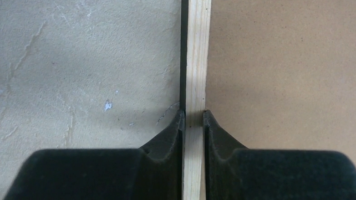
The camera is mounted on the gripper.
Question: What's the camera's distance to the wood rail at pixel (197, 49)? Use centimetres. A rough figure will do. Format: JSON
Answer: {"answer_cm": 14}

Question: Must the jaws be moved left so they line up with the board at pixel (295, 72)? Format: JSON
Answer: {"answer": false}

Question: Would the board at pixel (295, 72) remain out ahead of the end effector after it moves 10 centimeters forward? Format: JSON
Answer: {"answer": false}

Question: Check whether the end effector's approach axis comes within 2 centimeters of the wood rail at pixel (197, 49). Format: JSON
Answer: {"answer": false}

